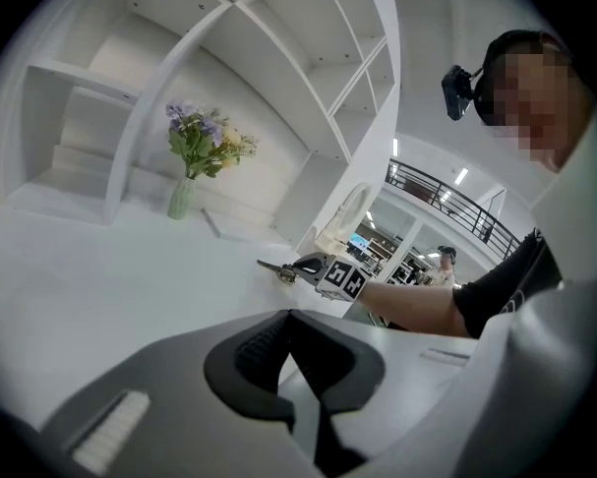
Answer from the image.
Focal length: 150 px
est. distance the spot at pixel [300, 183] to the spot at pixel [260, 185] (inches): 8.9
the spot at pixel [387, 199] observed depth (inches): 154.3
more distant of the spot at pixel [410, 244] / the spot at pixel [260, 185]: spot at pixel [410, 244]
measured depth of the spot at pixel [157, 272] (inches): 7.4
